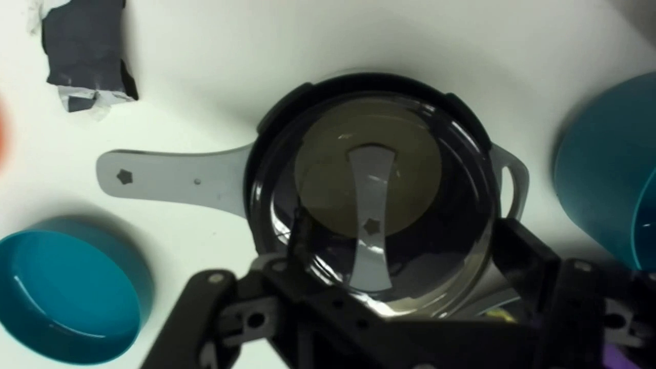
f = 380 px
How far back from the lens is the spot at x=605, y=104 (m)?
about 0.214 metres
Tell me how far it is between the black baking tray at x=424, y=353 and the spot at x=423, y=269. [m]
There isn't a black baking tray in this view.
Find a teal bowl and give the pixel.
x=605, y=164
